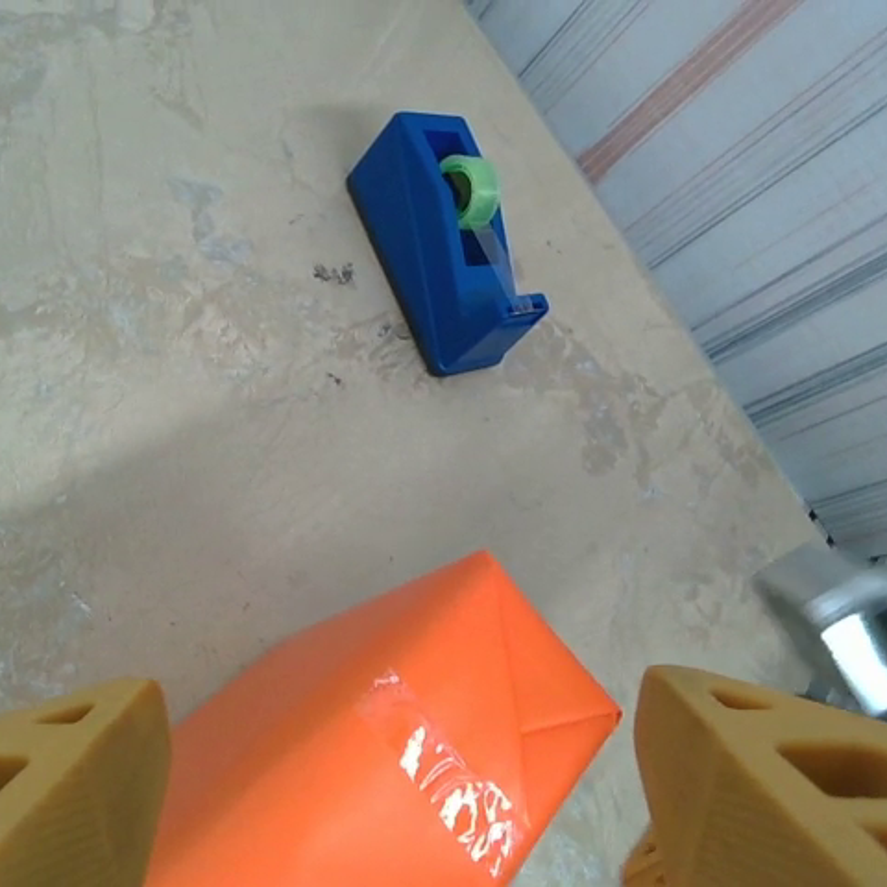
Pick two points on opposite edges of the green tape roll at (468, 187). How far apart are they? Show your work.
Real size ≈ 4.3 cm
Opposite edges: (464, 155), (486, 226)
Size in the image = √((486 - 464)² + (226 - 155)²) = 74 px
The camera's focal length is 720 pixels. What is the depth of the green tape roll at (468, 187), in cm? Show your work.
Depth = focal length × real size / size in the image = 720 × 4.3 / 74 = 41.8 cm
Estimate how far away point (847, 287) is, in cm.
61.7
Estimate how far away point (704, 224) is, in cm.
67.3
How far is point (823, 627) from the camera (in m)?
0.20
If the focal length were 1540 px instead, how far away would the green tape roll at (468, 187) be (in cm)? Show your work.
Depth = focal length × real size / size in the image = 1540 × 4.3 / 74 = 89.5 cm
